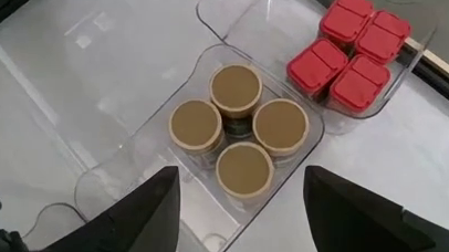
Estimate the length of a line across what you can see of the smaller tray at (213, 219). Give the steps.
Real size ≈ 20.3 cm
Edge pixels: (152, 115), (256, 216)
Apparent size = √((256 − 152)² + (216 − 115)²) = 145 px
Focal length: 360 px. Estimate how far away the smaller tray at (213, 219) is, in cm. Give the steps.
Distance from the camera = focal length × real size ÷ apparent size = 360 × 20.3 ÷ 145 = 50.4 cm
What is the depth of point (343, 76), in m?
0.418
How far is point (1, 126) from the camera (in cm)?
54.8
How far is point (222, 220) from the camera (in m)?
0.465
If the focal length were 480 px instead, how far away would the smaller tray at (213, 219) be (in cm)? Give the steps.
Distance from the camera = focal length × real size ÷ apparent size = 480 × 20.3 ÷ 145 = 67.2 cm
